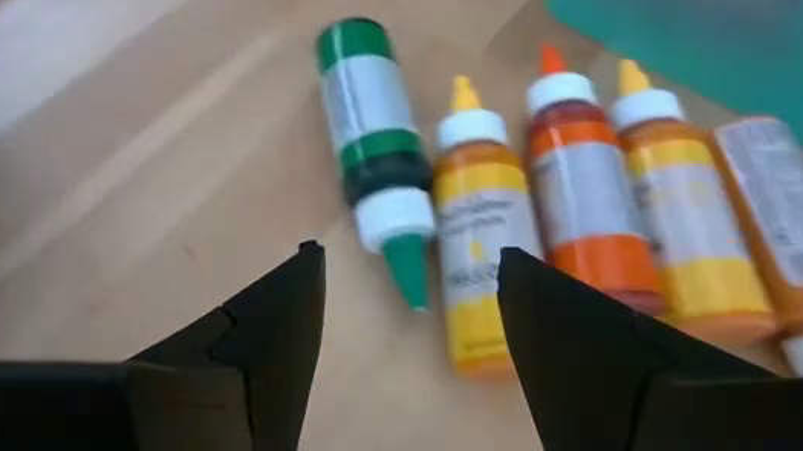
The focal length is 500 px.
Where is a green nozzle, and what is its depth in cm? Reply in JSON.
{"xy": [406, 254], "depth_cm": 17.2}
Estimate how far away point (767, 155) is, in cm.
18.2
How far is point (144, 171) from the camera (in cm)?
21.1
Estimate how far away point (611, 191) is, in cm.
17.2
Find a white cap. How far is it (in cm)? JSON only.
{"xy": [562, 86], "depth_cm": 20.0}
